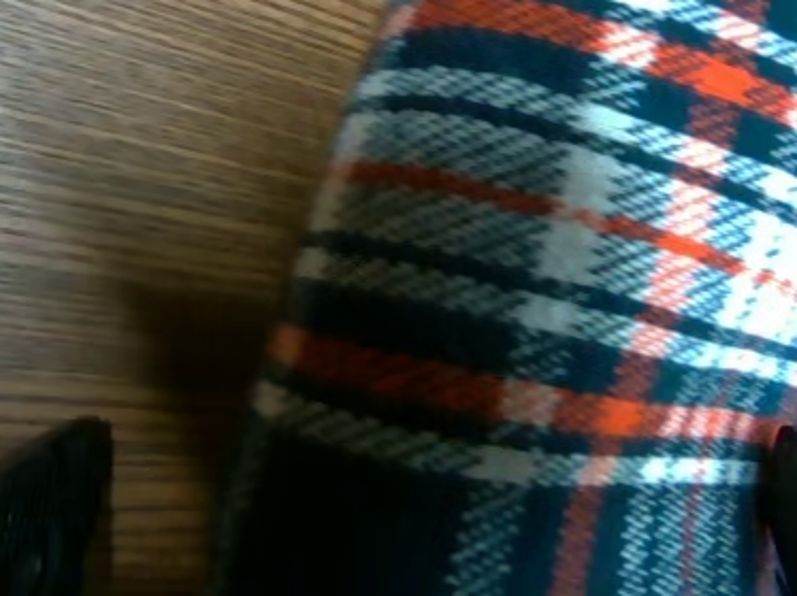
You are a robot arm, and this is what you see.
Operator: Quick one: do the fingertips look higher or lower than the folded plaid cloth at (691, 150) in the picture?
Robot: The fingertips are lower in the picture.
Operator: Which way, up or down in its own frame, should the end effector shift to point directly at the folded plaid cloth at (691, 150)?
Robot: It's up in the gripper's frame.
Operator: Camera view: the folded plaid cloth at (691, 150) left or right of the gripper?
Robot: I'm going with right.
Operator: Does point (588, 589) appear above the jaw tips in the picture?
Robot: No.
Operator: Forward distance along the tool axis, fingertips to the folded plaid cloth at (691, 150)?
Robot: Still 0.2 in.
